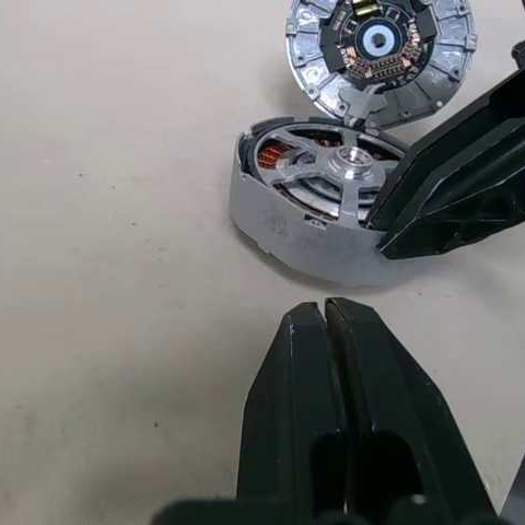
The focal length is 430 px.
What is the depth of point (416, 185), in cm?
14.3
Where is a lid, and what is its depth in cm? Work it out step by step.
Pixel: (380, 65)
Edges: (291, 65), (469, 65)
Apparent size = 469 - 291 = 178 px
True size: about 7.4 cm
Depth = focal length * true size / apparent size = 430 * 7.4 / 178 = 17.9 cm
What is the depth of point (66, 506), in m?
0.098
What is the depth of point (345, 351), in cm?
7.4
